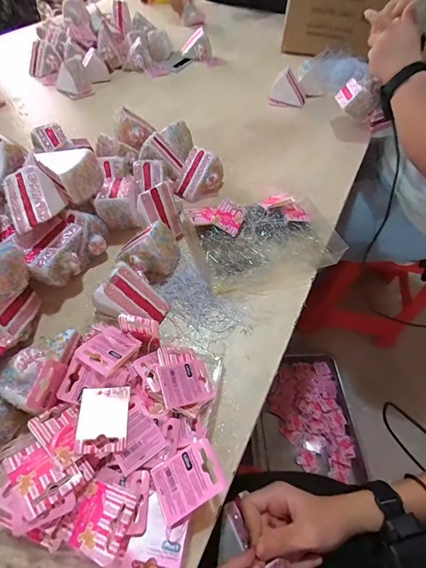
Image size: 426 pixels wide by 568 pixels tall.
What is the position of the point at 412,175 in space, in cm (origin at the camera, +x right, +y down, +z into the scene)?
(42.1, -23.0, 62.7)

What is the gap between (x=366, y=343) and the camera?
3.953 feet

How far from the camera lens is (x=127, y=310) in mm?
353

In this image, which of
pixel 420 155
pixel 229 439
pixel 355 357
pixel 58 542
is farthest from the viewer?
pixel 355 357

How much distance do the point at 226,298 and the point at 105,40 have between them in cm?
81.2

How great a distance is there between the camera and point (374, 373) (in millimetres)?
1247

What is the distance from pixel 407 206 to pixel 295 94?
0.361 metres

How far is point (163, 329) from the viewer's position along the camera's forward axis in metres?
0.380

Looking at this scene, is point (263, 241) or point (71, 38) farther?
point (71, 38)

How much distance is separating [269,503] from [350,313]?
39.01 inches

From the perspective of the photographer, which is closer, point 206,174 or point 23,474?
point 23,474

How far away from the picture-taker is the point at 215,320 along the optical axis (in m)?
0.396

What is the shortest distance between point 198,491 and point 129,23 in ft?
4.044

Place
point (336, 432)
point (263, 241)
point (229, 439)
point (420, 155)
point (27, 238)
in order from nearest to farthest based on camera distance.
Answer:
1. point (229, 439)
2. point (27, 238)
3. point (263, 241)
4. point (420, 155)
5. point (336, 432)

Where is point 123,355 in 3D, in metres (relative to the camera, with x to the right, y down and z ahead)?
(-0.095, 0.076, 0.315)

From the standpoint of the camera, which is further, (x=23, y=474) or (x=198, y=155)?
(x=198, y=155)

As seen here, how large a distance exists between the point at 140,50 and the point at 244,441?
959 mm

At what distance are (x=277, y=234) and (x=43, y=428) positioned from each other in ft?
1.281

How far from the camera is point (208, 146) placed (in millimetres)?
626

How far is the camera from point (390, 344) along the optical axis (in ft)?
3.853

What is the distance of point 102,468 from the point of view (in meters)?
0.278

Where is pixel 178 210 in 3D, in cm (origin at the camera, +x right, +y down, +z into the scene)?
(-5.2, -11.1, 45.2)

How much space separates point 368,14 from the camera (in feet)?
1.797
